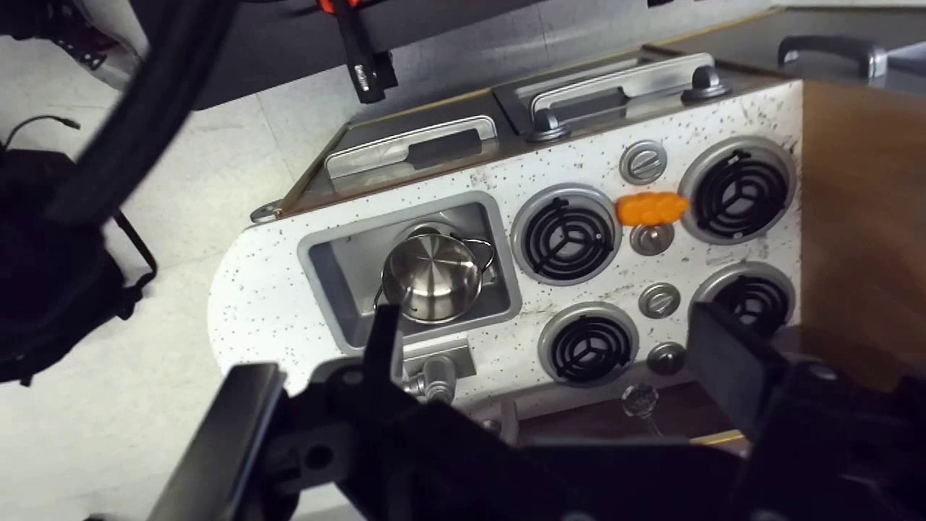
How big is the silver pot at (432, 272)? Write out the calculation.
Physical size ≈ 13.3 cm
Edges: (384, 263), (480, 289)
Size in the image = √((480 − 384)² + (289 − 263)²) = 99 px
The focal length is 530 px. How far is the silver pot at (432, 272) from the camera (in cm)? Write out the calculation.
Depth = focal length × physical size / size in the image = 530 × 13.3 / 99 = 71.2 cm
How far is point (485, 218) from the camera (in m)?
0.67
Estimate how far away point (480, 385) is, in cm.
76.4
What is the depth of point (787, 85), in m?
0.58
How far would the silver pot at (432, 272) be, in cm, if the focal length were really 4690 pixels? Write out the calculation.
Depth = focal length × physical size / size in the image = 4690 × 13.3 / 99 = 630.1 cm
